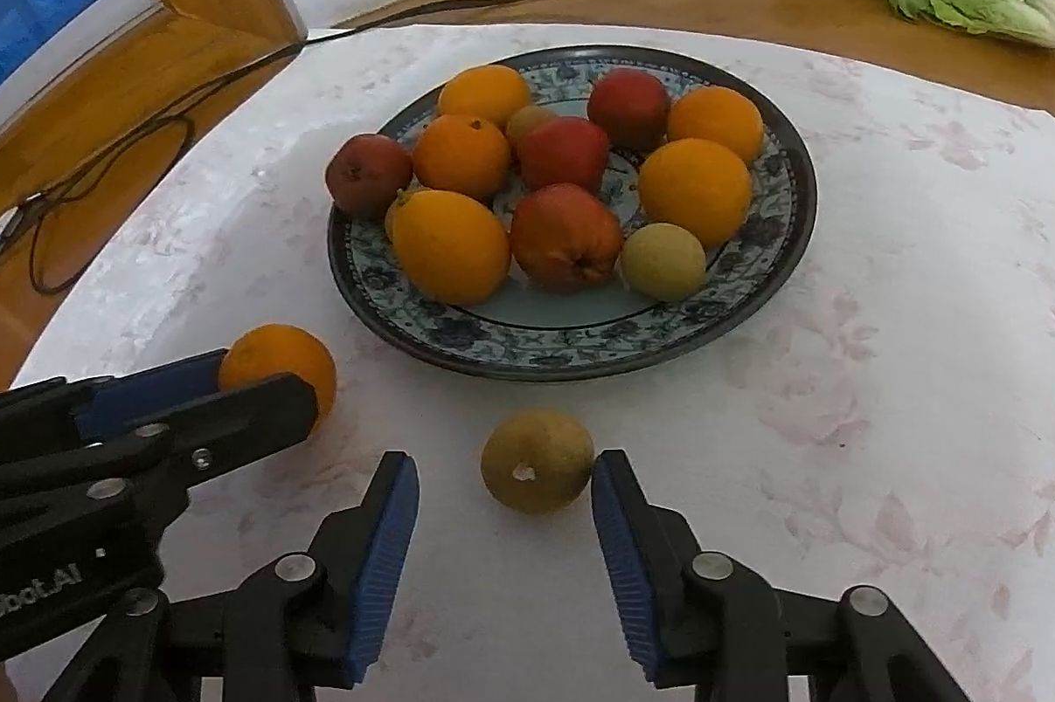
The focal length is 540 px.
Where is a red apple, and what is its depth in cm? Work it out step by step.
Position in the image: (566, 239)
Endpoints: (512, 250), (619, 224)
Size in the image = √((619 − 512)² + (250 − 224)²) = 110 px
Real size ≈ 3.2 cm
Distance from the camera = focal length × real size ÷ size in the image = 540 × 3.2 ÷ 110 = 15.7 cm
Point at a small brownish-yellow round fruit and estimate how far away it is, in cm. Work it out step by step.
Position in the image: (537, 459)
Endpoints: (537, 409), (537, 513)
Size in the image = 513 − 409 = 104 px
Real size ≈ 2.5 cm
Distance from the camera = focal length × real size ÷ size in the image = 540 × 2.5 ÷ 104 = 13.0 cm
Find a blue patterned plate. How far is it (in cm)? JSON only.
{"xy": [528, 333], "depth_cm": 16.0}
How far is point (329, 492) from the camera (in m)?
0.15
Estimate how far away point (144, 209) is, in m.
0.28
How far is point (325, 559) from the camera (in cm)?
8.1
